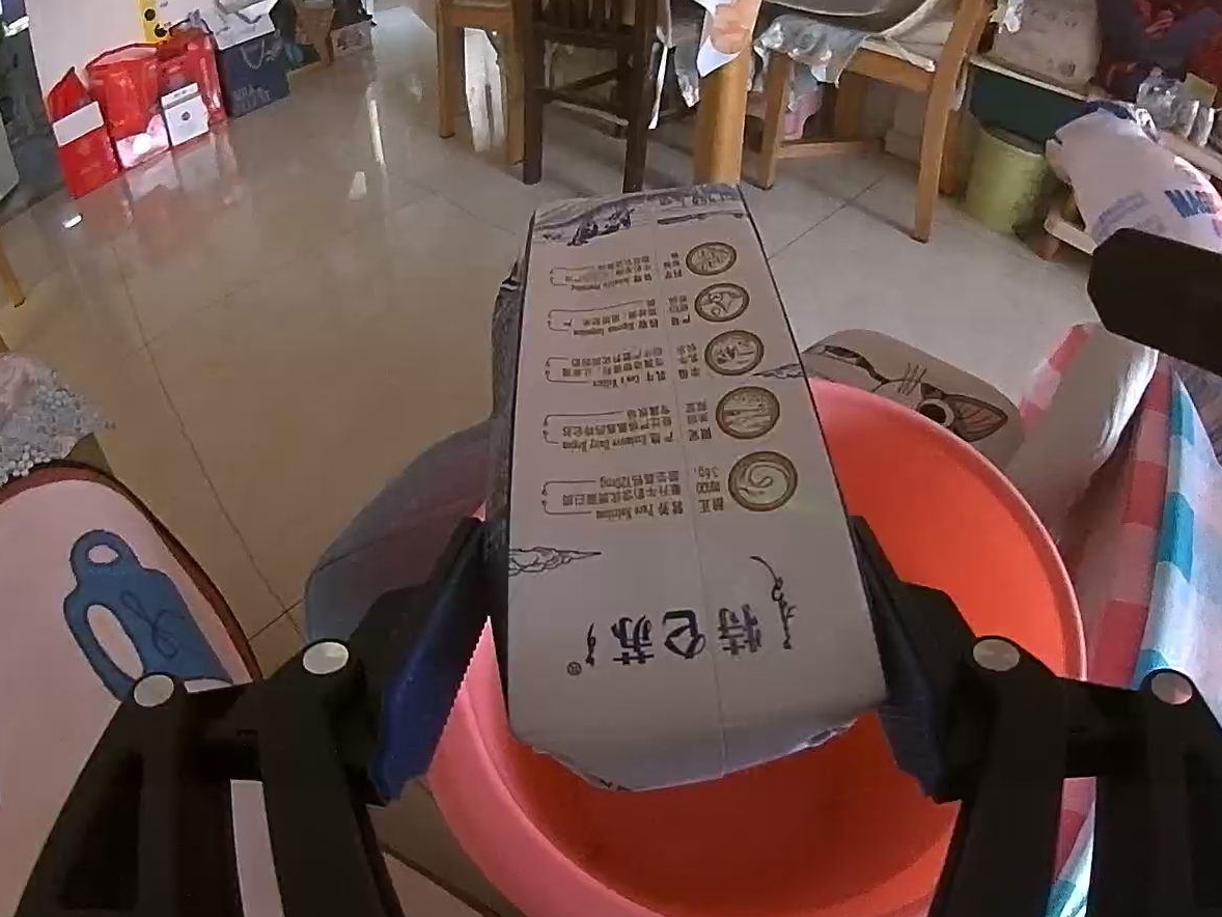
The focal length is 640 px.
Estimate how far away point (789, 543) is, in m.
0.09
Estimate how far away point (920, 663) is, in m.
0.07
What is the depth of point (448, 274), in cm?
119.9
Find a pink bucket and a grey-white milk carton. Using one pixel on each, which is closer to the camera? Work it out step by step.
Pink bucket: pixel (978, 502), depth ~ 22.6 cm
Grey-white milk carton: pixel (677, 502), depth ~ 9.8 cm
Comparison: 9.8 < 22.6
Closer to the camera: grey-white milk carton
